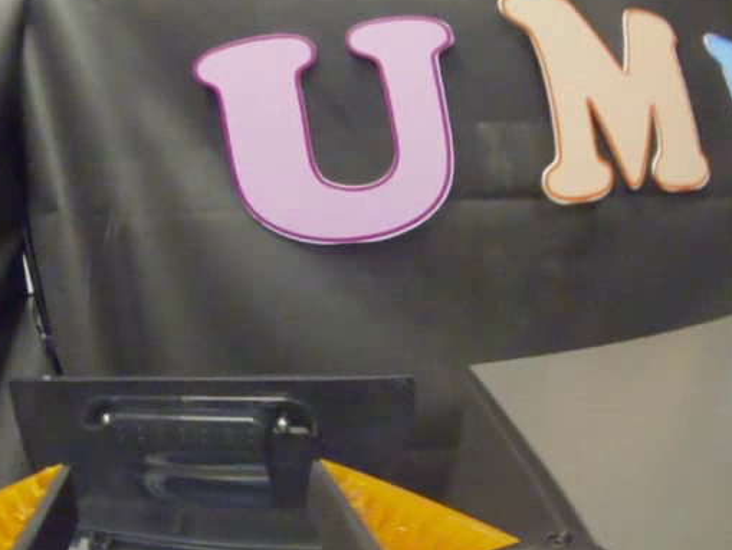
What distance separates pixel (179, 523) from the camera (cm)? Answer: 33.9
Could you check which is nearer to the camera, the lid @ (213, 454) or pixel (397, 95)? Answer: lid @ (213, 454)
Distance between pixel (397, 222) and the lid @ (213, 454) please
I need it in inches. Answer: 13.5
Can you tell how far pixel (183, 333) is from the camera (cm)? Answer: 54.0
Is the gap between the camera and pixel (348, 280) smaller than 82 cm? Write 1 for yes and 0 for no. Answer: 1
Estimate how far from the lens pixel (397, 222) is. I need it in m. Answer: 0.534
